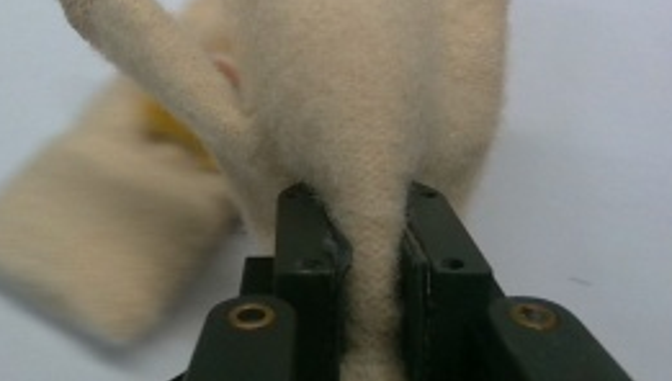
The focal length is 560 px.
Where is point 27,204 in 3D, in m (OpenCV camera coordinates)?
(-0.095, 0.004, 0.166)

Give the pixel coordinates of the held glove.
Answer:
[369,52]

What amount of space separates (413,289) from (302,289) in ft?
0.06

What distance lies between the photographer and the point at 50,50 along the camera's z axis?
9.71 inches

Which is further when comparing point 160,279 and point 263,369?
point 160,279

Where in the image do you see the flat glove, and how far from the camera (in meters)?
[99, 245], 0.158 meters

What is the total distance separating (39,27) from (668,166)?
0.899ft

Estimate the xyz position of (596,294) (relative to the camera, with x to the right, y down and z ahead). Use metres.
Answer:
(0.084, 0.034, 0.184)

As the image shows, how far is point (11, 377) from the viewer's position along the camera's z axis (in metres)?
0.16

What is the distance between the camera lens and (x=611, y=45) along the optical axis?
0.25m

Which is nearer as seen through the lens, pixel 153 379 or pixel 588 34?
pixel 153 379

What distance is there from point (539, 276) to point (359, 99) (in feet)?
0.40

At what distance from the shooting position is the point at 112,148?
7.13 inches

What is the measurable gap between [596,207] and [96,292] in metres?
0.17

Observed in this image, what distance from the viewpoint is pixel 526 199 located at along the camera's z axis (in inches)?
7.99

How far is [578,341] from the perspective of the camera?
0.226ft

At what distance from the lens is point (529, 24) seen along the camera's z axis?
25.4cm

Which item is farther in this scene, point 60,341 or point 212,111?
point 60,341

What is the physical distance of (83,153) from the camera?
0.18 meters
